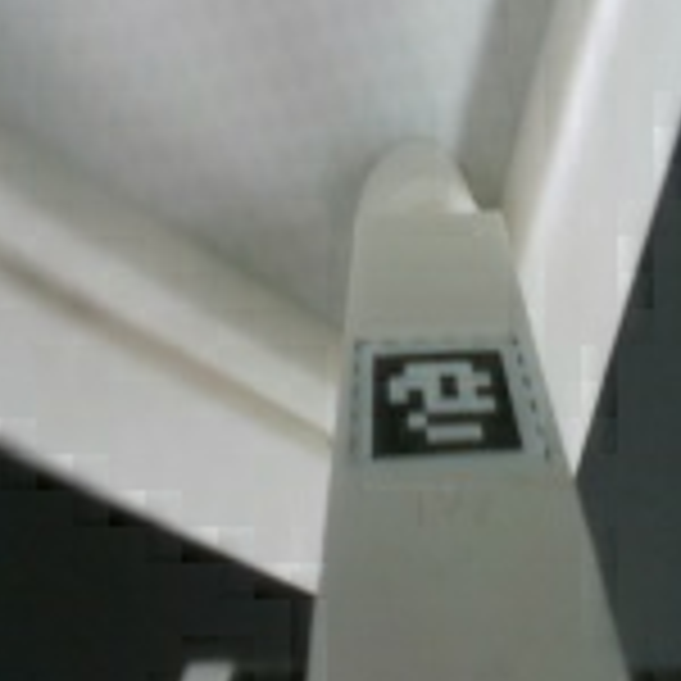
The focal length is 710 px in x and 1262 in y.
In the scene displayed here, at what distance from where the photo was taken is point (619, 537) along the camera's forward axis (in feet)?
0.69

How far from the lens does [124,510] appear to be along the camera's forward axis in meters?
0.20

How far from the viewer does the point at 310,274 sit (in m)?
0.19

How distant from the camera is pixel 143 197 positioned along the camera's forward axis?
187mm

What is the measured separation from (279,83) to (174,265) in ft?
0.12

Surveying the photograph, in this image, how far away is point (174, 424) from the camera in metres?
0.17

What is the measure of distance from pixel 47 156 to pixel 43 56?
0.01 metres

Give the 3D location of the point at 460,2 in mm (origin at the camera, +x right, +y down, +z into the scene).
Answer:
(31, -48, 180)

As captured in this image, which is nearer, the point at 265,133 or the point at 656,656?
the point at 265,133

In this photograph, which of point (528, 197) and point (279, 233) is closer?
point (528, 197)

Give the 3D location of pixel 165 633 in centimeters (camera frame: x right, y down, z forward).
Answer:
(-5.0, 4.7, 21.2)

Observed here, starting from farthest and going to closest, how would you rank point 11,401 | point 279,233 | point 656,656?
point 656,656 > point 279,233 > point 11,401

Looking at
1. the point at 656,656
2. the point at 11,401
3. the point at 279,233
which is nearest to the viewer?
the point at 11,401

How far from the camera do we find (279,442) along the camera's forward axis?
17.1cm

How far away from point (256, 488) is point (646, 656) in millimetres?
131

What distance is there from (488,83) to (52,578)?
0.463ft

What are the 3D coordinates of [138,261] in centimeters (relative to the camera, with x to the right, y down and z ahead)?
(-4.6, -1.0, 17.1)

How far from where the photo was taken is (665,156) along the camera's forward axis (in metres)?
0.16

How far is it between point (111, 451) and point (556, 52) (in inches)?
4.59

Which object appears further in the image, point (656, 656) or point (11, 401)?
point (656, 656)

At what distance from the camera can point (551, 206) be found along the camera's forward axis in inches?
6.48

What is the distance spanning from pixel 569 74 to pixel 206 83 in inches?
3.47

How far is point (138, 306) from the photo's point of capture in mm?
164
